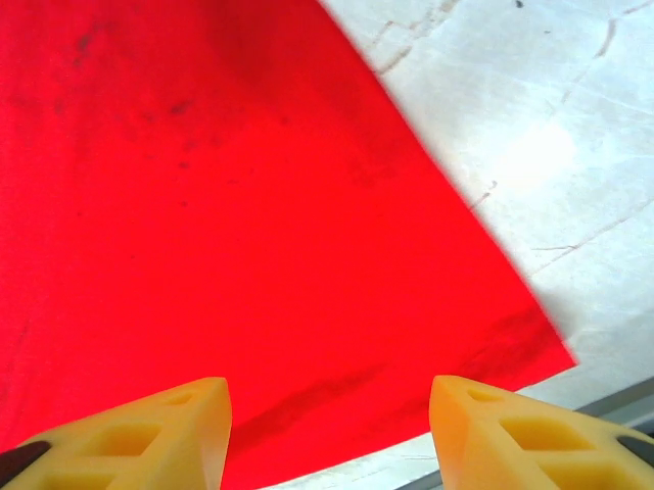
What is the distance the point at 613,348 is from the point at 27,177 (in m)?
0.25

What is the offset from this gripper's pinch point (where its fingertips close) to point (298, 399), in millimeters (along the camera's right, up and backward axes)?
(-13, -44, -113)

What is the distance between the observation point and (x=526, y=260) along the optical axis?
0.15m

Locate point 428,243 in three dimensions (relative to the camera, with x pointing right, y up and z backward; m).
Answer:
(0.042, 0.001, -0.158)

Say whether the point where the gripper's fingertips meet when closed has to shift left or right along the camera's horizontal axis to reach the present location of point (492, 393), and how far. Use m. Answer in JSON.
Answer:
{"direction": "right", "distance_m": 0.032}

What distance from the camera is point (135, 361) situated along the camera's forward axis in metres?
0.21

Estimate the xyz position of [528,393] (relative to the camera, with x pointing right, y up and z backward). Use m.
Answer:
(0.096, -0.069, -0.185)

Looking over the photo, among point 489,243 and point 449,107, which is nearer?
point 449,107

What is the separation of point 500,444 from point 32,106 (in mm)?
181

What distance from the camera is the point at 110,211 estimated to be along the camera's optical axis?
16.6 centimetres

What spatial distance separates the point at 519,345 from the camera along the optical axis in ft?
0.56

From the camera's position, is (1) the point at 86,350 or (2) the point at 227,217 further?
(1) the point at 86,350

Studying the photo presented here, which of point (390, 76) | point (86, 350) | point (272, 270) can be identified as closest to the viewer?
point (390, 76)

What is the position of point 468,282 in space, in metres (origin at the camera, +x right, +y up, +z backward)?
(0.059, -0.015, -0.163)

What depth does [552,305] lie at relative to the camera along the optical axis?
162 mm

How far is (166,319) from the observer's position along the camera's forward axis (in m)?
0.19

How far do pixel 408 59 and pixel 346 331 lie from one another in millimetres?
114

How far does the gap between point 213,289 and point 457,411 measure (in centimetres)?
13.0

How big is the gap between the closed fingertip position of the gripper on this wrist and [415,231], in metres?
0.08

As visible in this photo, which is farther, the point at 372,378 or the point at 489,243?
the point at 372,378

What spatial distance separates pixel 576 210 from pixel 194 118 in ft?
0.46

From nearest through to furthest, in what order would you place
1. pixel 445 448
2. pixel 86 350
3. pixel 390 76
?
pixel 445 448 → pixel 390 76 → pixel 86 350

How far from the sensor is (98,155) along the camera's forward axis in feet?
0.50

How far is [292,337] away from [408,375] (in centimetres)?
5.6

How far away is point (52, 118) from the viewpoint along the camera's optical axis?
0.491 ft

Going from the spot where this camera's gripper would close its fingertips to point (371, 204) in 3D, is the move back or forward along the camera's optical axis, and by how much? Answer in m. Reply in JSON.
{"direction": "forward", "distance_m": 0.058}

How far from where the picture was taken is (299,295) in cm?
17.9
